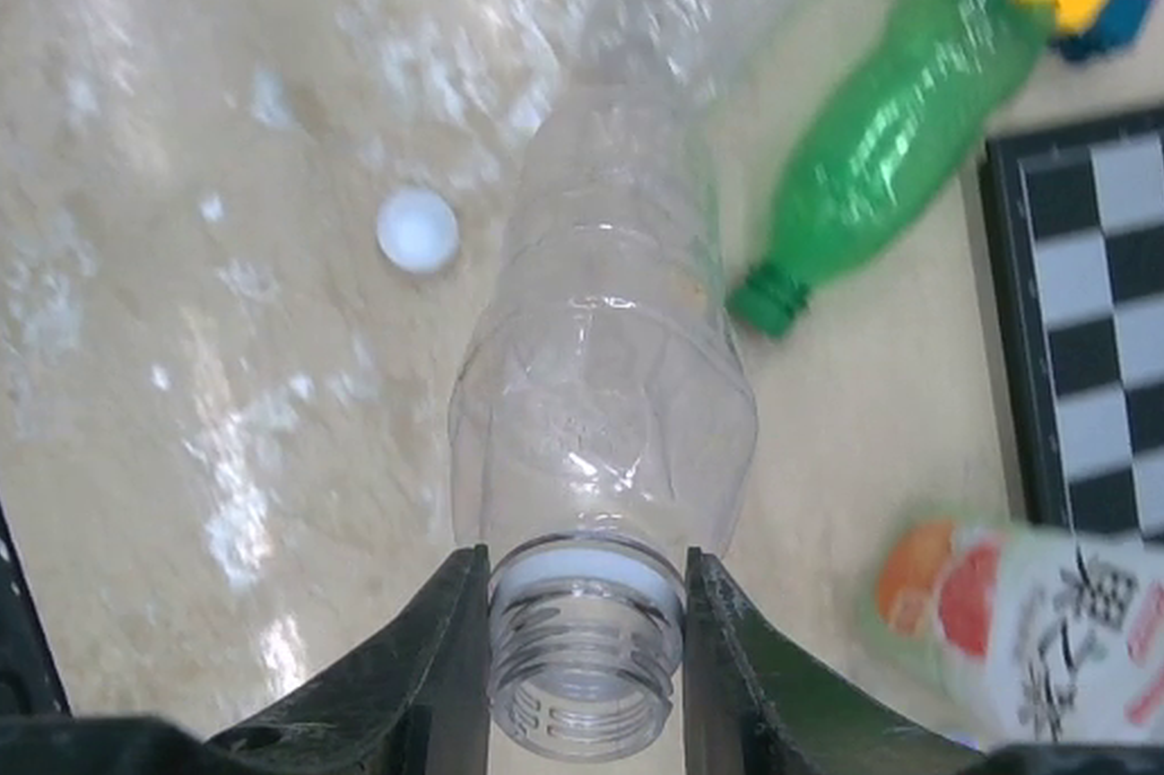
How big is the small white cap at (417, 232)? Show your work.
Real span: about 3.4 cm
Edges: (417, 188), (417, 274)
Apparent span = 274 - 188 = 86 px
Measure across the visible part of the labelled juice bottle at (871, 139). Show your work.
Real span: about 5.7 cm
Edges: (825, 103), (937, 190)
Apparent span = sqrt((937 - 825)^2 + (190 - 103)^2) = 142 px
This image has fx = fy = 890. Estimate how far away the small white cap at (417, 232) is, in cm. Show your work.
Depth = focal length * real span / apparent span = 890 * 3.4 / 86 = 35.2 cm
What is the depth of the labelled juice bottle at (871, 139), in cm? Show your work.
Depth = focal length * real span / apparent span = 890 * 5.7 / 142 = 35.7 cm
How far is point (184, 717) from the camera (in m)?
0.37
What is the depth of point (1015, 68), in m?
0.34
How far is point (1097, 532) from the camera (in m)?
0.41
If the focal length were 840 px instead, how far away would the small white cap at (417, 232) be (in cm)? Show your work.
Depth = focal length * real span / apparent span = 840 * 3.4 / 86 = 33.2 cm
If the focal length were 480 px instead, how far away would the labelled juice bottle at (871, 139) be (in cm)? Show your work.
Depth = focal length * real span / apparent span = 480 * 5.7 / 142 = 19.3 cm
